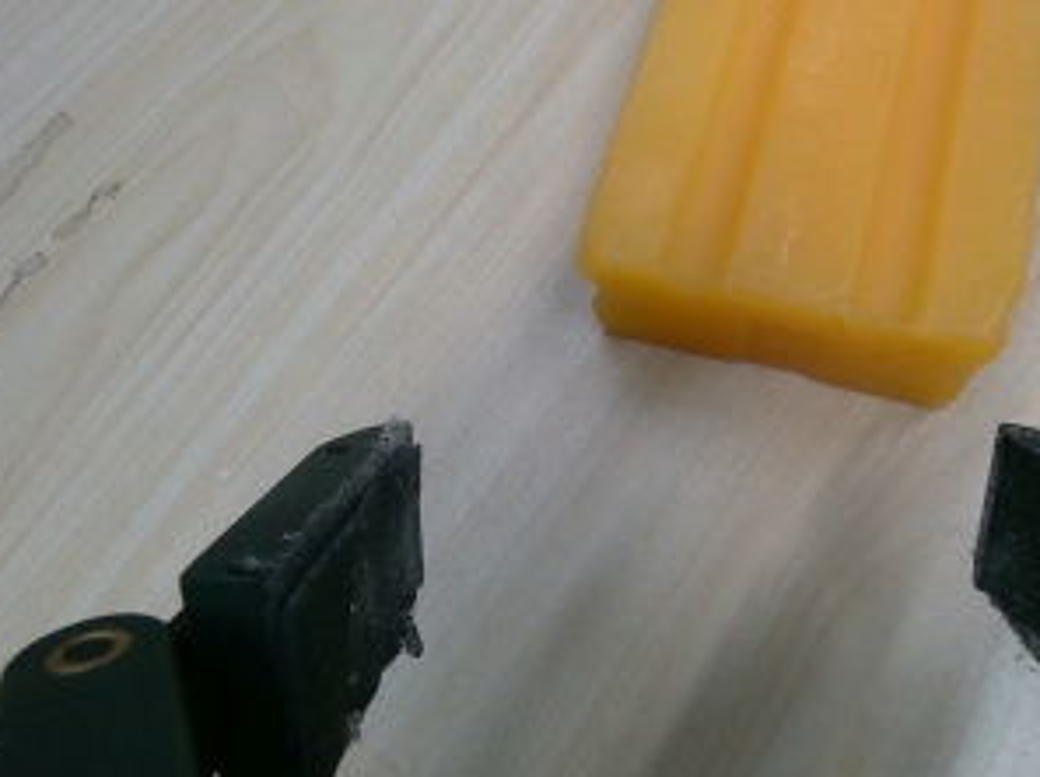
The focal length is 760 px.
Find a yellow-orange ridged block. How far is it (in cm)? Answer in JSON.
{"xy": [810, 218], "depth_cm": 12.2}
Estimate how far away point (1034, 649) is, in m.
0.086
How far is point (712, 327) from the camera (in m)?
0.132
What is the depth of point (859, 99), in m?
0.127
